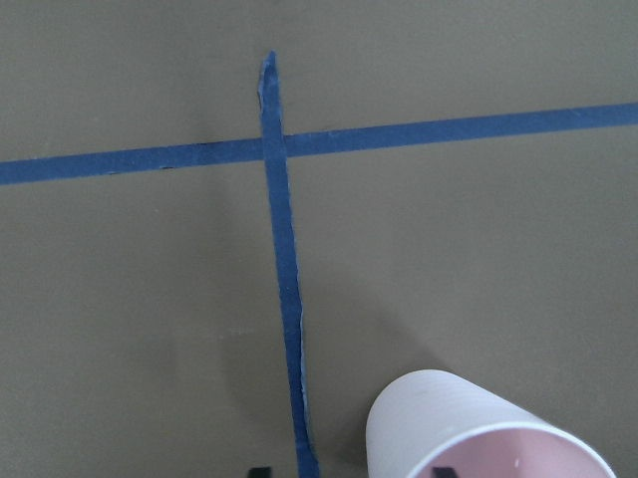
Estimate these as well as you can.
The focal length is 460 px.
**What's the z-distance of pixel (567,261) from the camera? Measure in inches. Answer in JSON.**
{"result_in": 8.5}

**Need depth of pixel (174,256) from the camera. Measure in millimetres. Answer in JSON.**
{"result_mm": 204}

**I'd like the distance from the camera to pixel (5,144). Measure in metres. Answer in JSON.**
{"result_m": 0.197}

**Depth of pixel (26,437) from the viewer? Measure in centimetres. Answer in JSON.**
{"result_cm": 20.4}

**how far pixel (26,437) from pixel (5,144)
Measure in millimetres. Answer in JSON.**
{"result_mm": 128}

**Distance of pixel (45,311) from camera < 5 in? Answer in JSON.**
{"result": false}

